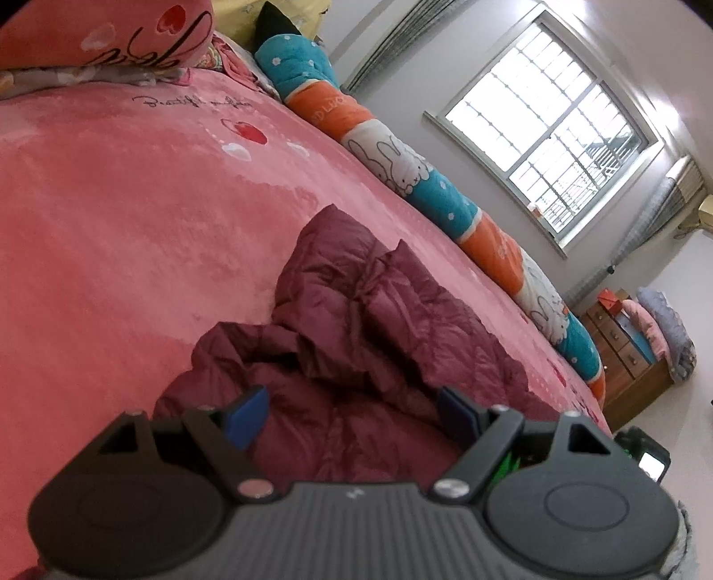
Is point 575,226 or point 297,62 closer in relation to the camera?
point 297,62

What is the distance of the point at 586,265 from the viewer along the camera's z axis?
2000 millimetres

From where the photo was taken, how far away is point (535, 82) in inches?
64.59

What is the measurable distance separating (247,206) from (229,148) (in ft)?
0.447

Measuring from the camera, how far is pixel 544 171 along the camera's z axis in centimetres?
193.9

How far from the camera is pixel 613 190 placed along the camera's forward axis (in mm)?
1744

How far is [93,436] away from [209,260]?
0.154 meters

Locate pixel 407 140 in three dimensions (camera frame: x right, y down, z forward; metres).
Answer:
(0.362, -1.146, 1.959)

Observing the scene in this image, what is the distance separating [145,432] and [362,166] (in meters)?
0.883

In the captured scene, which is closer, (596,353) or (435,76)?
(596,353)

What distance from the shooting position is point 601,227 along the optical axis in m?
1.860

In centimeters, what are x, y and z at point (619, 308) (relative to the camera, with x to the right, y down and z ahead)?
(171.6, -4.5, 163.7)

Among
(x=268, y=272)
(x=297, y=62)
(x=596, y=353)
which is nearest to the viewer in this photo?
(x=268, y=272)

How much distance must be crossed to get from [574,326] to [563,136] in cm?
172.1

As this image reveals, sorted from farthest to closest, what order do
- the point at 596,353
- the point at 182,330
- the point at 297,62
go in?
1. the point at 596,353
2. the point at 297,62
3. the point at 182,330

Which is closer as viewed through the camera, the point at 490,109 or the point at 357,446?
the point at 357,446

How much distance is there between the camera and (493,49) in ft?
5.077

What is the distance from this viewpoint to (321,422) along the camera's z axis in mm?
176

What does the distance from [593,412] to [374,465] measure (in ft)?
3.015

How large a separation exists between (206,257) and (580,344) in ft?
3.784

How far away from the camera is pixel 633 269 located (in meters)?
1.802

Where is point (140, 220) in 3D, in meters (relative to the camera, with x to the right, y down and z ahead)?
(-0.154, -0.068, 0.200)

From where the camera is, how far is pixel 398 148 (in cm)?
86.7
